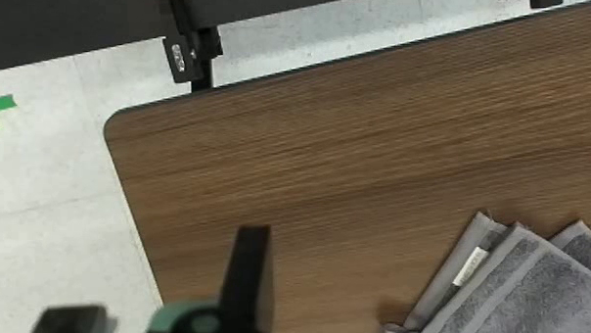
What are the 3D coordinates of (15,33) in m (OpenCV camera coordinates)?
(-0.218, -0.104, 0.580)

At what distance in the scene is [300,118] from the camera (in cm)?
58.6

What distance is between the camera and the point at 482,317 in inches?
25.02

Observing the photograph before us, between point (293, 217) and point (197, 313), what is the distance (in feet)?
1.649

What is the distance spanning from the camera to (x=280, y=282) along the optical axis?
64.3cm

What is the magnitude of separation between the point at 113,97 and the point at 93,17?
79.4 centimetres

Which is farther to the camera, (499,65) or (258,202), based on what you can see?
(258,202)

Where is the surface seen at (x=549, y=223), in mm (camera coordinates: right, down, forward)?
(220, 50, 606)

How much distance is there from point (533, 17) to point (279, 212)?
0.859 feet

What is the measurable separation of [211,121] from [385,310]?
23.1 centimetres

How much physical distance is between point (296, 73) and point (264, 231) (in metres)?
0.433

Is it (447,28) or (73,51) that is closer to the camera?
(73,51)

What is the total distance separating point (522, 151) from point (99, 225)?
103.9cm

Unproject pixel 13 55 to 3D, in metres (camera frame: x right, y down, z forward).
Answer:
(-0.221, -0.087, 0.585)

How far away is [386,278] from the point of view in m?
0.635

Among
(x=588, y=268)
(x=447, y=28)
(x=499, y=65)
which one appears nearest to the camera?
(x=499, y=65)

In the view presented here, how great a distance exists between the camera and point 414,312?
64.5 cm

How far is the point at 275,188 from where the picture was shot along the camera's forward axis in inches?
24.03

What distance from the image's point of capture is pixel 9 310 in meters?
1.524

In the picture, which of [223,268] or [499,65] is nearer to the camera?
[499,65]

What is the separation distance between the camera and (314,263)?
63.4 centimetres

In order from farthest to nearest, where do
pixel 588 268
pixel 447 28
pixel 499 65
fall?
1. pixel 447 28
2. pixel 588 268
3. pixel 499 65

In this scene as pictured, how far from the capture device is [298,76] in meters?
0.574
